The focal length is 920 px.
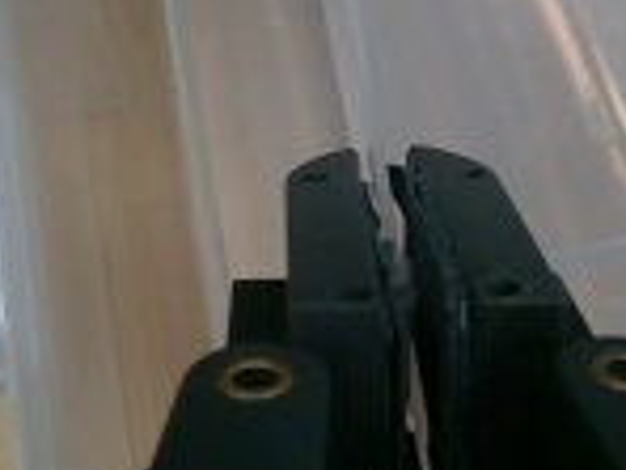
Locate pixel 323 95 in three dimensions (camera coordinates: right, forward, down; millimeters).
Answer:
(4, 303, -47)

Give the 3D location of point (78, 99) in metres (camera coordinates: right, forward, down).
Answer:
(-0.077, 0.298, -0.044)

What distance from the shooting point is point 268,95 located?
30.2cm

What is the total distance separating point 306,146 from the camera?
29.8 cm

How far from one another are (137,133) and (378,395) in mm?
230

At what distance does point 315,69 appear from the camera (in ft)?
1.003

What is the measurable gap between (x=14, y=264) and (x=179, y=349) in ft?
0.320

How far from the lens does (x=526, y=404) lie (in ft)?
0.260

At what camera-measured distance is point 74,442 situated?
271 mm

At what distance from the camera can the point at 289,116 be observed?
0.986ft

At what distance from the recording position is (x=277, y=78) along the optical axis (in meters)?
0.304

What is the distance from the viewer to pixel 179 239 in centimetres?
28.8

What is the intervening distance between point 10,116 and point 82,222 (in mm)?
87

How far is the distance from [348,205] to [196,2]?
0.227 metres

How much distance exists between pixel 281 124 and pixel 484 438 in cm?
22.7

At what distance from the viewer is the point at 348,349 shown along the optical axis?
0.260 feet

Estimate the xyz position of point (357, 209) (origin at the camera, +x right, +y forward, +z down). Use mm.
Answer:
(5, 98, -3)
